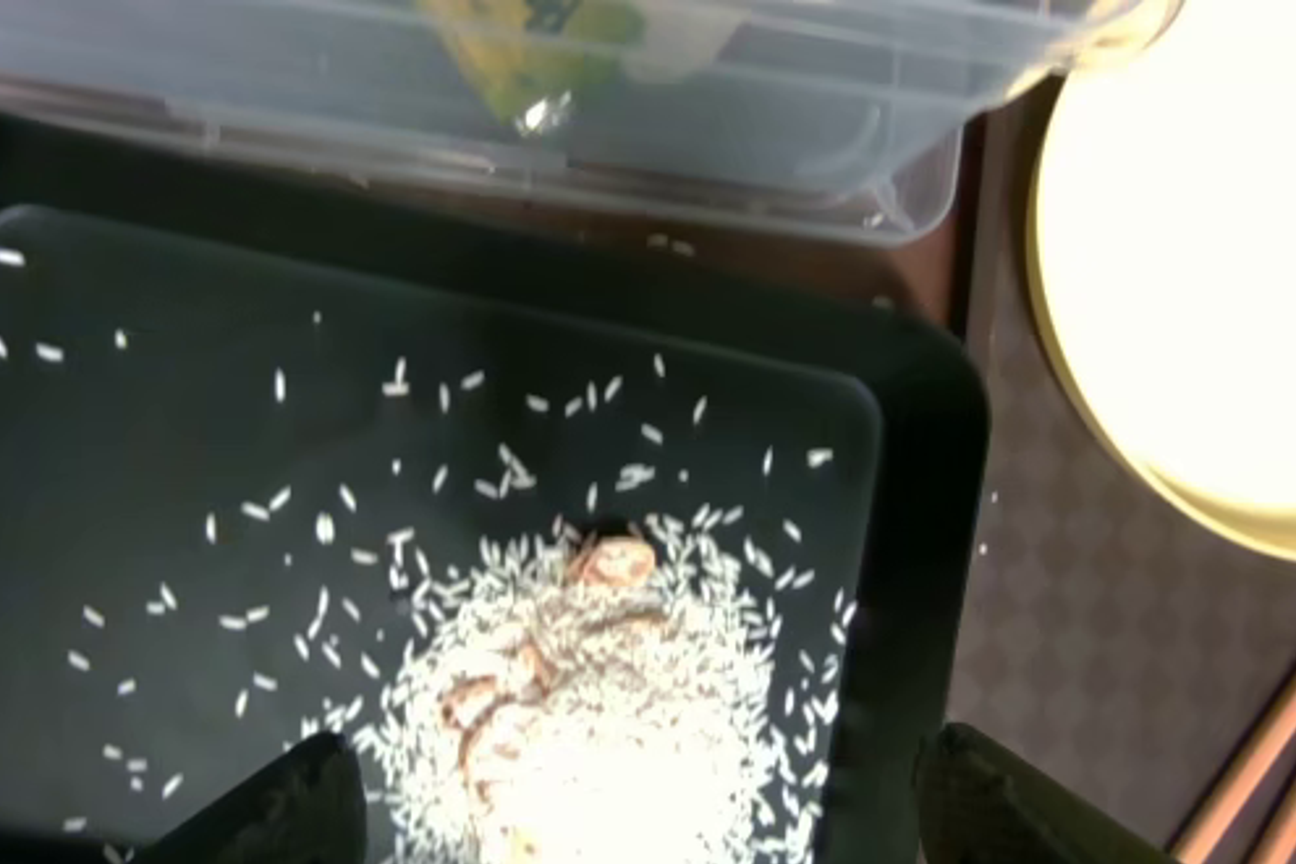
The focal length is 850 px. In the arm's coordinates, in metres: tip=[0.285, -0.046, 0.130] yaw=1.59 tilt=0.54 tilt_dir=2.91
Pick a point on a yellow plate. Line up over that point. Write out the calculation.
Yellow plate: at (1244, 260)
Going straight down, the gripper lands at: (552, 629)
Error right in the image: about 0.212 m
Error up in the image: about 0.112 m
Image right, in the arm's axes = (cos(yaw), sin(yaw)) = (cos(1.59), sin(1.59)) = (-0.019, 1.000)
Image up, in the arm's axes = (-sin(yaw), cos(yaw)) = (-1.000, -0.019)
Move = error right * image right + error up * image up = 0.212 * (-0.019, 1.000) + 0.112 * (-1.000, -0.019) = (-0.116, 0.210) m
New position = tip + move = (0.285, -0.046) + (-0.116, 0.210) = (0.169, 0.164) m
Length of the move = sqrt((-0.116)^2 + 0.210^2) = 0.240 m
Lined up already (within 0.02 m)? 0.240 >= 0.02, so no
